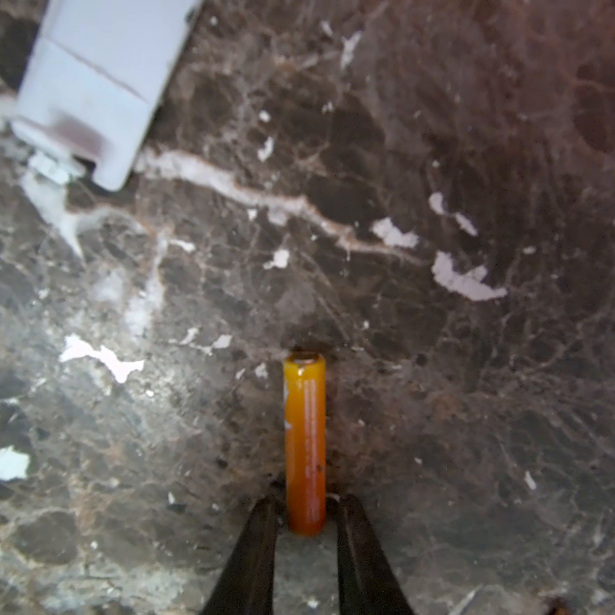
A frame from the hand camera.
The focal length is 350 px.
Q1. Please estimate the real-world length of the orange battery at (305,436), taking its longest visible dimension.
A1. around 45 millimetres

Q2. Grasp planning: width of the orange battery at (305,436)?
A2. around 10 millimetres

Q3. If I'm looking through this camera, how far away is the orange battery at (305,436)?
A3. around 84 millimetres

